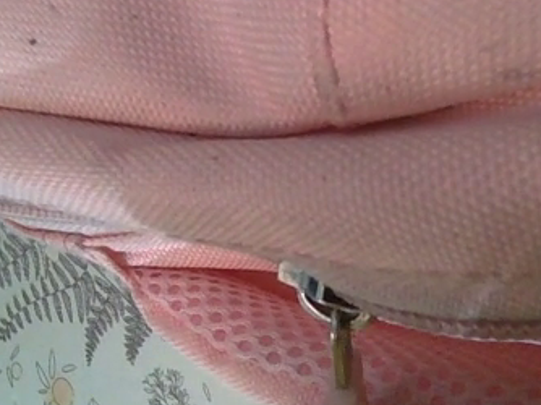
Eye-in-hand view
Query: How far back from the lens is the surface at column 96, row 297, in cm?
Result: 21.7 cm
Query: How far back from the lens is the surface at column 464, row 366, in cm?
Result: 10.3 cm
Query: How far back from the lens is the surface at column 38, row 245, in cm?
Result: 23.3 cm
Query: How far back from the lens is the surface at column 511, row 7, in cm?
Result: 5.9 cm
